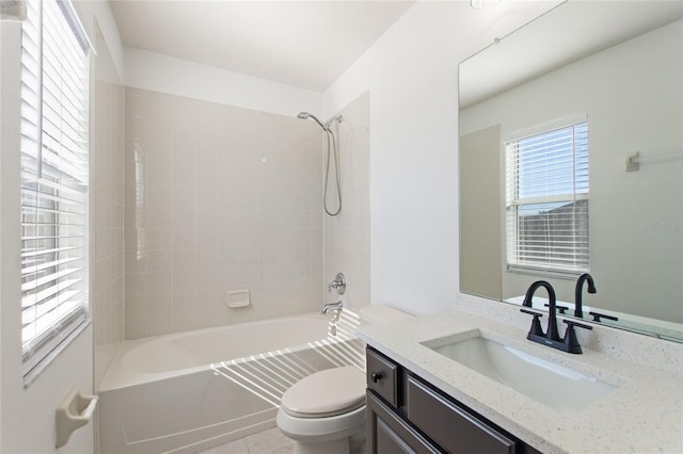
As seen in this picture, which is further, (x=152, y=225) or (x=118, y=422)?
(x=152, y=225)

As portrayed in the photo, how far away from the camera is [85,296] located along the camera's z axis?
1344mm

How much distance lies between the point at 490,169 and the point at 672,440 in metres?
1.05

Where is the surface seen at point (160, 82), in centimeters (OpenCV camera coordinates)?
(-140, -112, 231)

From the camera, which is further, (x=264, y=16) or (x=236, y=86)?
(x=236, y=86)

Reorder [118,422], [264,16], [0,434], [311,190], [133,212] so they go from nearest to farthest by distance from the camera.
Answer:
[0,434] → [118,422] → [264,16] → [133,212] → [311,190]

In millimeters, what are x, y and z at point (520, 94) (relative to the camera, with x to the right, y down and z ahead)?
(748, -556, 1246)

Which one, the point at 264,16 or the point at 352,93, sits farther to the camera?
the point at 352,93

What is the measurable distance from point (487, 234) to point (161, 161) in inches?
91.7

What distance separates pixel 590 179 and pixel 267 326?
2395mm

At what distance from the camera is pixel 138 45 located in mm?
2176

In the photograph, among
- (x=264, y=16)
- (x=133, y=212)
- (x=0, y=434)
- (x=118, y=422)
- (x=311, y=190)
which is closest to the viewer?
(x=0, y=434)

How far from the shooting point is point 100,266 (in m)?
1.57

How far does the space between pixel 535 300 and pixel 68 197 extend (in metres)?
1.93

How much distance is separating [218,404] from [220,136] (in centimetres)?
198

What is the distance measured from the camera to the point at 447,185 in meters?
1.56

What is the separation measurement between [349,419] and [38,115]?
1.66 m

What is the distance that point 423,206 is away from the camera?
1.72 m

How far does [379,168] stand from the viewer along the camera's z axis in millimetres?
2113

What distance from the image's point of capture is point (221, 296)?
2516 millimetres

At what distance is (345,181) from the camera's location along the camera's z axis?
260 cm

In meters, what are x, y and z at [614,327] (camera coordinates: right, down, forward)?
(0.86, 0.32, 0.94)

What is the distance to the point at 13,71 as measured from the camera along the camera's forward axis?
0.73m
